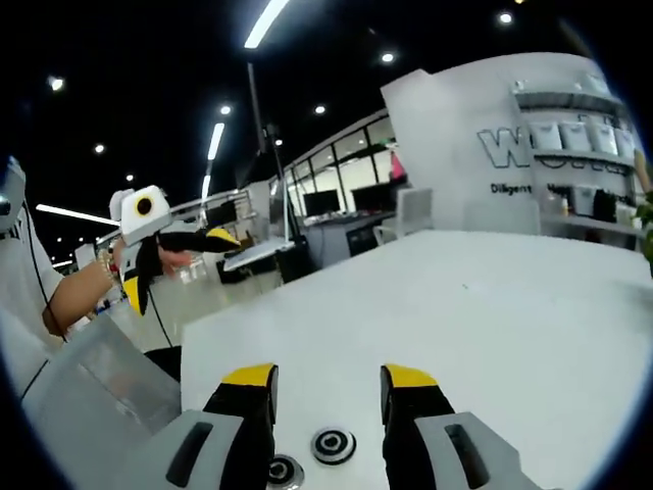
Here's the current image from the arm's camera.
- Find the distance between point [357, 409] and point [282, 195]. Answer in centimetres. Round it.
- 74 centimeters
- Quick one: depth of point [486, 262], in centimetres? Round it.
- 50 centimeters
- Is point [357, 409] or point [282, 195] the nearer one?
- point [357, 409]
